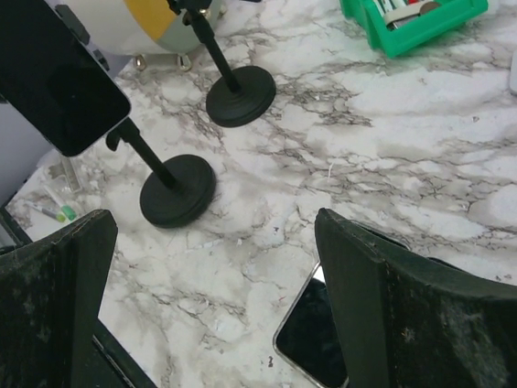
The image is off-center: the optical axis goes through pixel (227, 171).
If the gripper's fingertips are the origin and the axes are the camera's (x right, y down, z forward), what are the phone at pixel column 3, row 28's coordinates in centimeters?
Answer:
(-15.1, -11.9, 9.9)
